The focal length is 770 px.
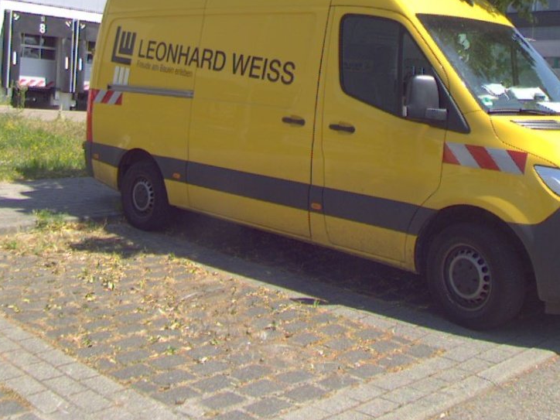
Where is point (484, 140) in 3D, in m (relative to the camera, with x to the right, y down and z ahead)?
(1.34, -0.45, 5.21)

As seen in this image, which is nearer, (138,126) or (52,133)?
(138,126)

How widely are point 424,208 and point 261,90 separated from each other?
1.83 m

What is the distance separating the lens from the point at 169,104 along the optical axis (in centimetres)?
736

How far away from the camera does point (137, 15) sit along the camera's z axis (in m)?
7.81

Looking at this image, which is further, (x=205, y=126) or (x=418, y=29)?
(x=205, y=126)

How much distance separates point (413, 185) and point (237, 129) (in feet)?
5.94

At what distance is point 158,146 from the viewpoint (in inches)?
295

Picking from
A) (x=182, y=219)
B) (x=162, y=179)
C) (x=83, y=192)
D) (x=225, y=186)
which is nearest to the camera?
(x=225, y=186)

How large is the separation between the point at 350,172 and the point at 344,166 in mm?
75

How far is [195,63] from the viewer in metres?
7.15

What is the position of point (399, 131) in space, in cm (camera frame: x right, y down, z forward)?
(86, -55, 565)

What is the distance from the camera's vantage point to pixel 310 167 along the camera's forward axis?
6237mm

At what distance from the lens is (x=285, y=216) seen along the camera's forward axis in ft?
21.3

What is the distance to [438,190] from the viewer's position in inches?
215

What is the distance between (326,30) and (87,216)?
10.5ft

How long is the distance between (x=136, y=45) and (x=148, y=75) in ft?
1.31

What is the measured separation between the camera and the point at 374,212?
5.83 meters

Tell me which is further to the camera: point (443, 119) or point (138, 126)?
point (138, 126)

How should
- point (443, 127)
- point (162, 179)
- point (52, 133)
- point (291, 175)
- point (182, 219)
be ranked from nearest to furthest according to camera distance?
point (443, 127), point (291, 175), point (162, 179), point (182, 219), point (52, 133)

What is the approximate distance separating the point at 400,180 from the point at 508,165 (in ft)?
2.63

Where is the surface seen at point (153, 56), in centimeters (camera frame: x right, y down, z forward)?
(-128, -148, 758)

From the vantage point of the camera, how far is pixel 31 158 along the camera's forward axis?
10558 mm
